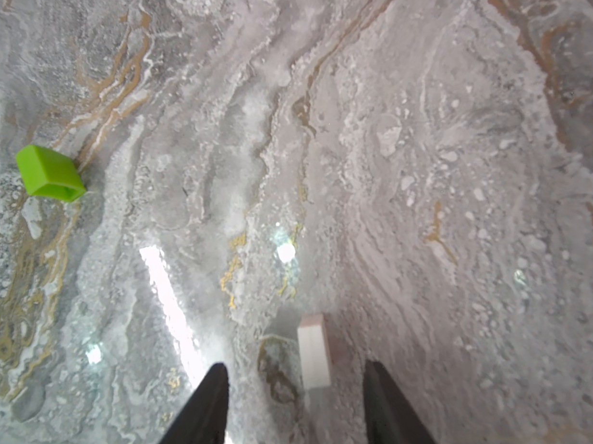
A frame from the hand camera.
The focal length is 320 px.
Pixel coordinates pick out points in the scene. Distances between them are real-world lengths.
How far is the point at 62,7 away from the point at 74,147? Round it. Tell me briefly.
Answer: Looks like 6 cm.
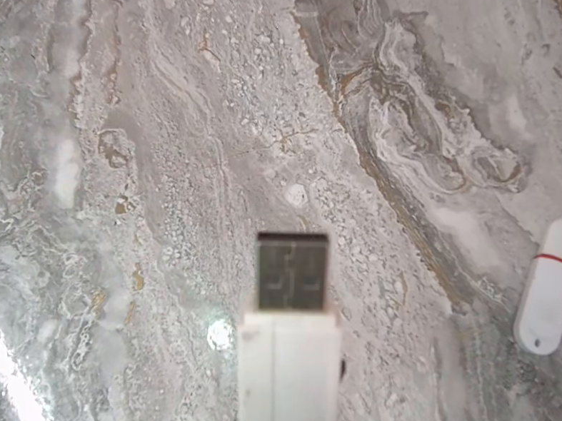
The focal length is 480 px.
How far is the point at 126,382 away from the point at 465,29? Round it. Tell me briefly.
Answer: Looks like 23 cm.
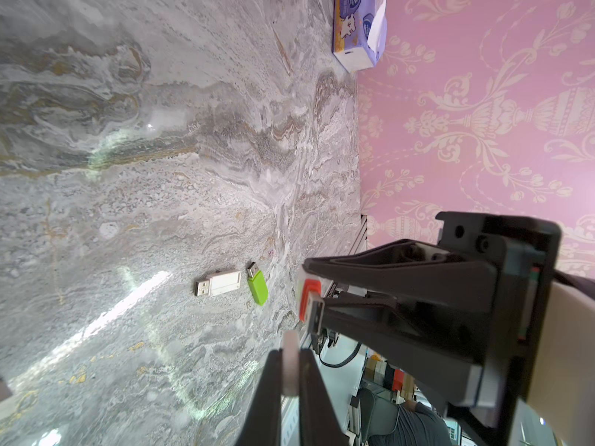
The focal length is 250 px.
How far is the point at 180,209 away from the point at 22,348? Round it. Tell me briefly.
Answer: Looks like 11 cm.
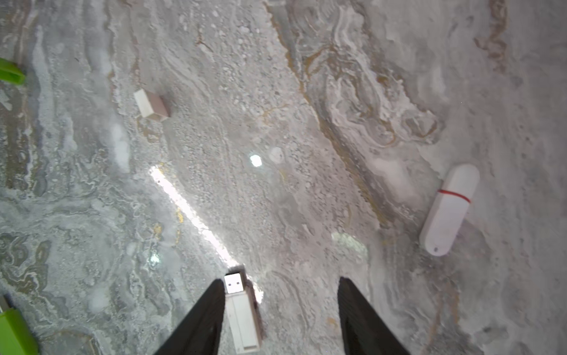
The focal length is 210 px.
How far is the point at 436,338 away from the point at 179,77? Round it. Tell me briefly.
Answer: Looks like 25 cm.
